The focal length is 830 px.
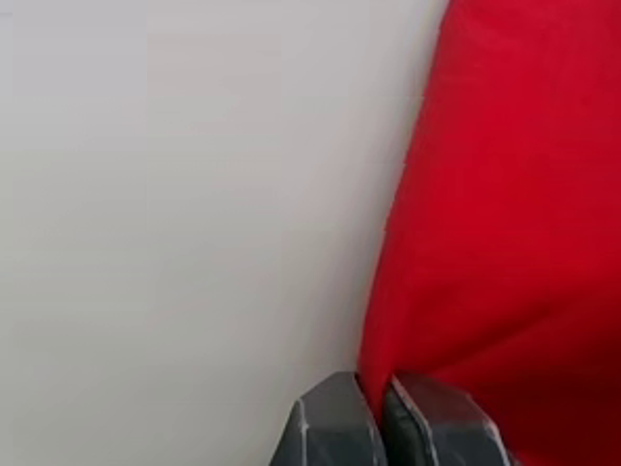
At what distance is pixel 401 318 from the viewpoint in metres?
0.111

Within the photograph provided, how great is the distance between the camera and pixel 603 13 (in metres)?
0.182

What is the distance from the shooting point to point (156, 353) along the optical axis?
0.113m

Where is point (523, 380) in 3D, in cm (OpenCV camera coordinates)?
(2.6, 1.8, 10.0)

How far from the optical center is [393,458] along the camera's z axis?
74mm

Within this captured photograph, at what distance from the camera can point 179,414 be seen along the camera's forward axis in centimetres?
10.7

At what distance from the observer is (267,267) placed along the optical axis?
123 millimetres

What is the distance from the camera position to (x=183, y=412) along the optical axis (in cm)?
10.7

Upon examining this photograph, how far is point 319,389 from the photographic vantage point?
0.274ft

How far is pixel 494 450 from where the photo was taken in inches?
2.74
